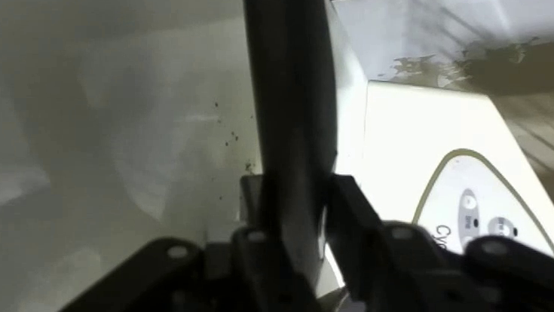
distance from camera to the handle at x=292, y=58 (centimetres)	13.7
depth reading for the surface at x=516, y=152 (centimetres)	41.5
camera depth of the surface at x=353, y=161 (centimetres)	38.2
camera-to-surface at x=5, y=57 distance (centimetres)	11.6
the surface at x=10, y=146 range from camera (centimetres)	11.7
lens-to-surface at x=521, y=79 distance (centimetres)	72.8
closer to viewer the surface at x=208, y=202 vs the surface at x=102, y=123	surface at x=102, y=123
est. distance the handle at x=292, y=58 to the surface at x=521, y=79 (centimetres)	66.3
